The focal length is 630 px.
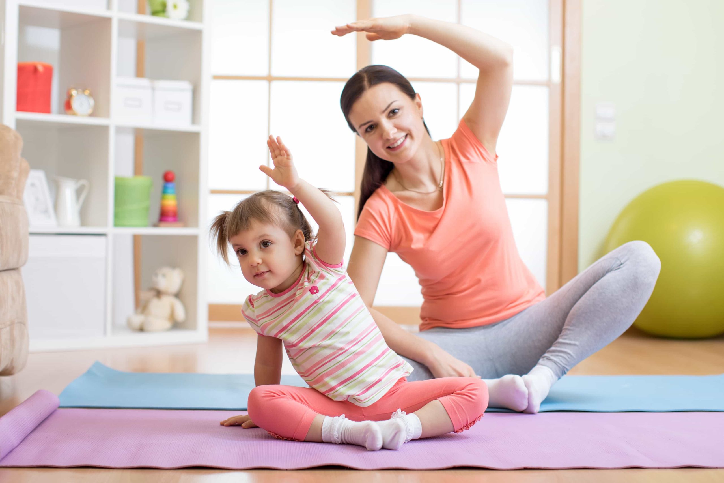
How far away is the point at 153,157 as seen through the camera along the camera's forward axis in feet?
9.00

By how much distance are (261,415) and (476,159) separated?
2.48 ft

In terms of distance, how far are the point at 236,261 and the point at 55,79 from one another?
1100 millimetres

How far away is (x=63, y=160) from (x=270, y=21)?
1.11m

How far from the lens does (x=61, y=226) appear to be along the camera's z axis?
7.41ft

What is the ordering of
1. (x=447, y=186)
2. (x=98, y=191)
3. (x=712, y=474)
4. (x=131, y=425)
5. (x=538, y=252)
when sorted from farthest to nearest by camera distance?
(x=538, y=252)
(x=98, y=191)
(x=447, y=186)
(x=131, y=425)
(x=712, y=474)

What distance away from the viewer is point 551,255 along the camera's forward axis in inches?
113

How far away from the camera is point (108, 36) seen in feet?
7.61

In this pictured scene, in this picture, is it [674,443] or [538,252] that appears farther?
[538,252]

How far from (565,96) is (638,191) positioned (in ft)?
1.77

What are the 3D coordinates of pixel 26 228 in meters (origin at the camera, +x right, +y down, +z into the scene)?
(-0.83, -0.03, 1.55)

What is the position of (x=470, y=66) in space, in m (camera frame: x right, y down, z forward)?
(0.51, -0.83, 2.96)

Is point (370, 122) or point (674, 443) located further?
point (370, 122)

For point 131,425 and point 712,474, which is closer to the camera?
point 712,474

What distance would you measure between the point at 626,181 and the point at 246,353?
6.03 ft

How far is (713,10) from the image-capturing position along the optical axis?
9.15 ft

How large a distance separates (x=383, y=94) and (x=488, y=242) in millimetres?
399

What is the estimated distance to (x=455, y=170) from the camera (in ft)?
4.69

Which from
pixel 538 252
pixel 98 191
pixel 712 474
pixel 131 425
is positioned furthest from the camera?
pixel 538 252

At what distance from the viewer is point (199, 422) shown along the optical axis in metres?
1.19

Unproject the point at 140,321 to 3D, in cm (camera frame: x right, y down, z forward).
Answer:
(-85, 31, 239)

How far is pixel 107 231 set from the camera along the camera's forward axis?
2.26 m

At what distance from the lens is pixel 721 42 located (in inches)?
110
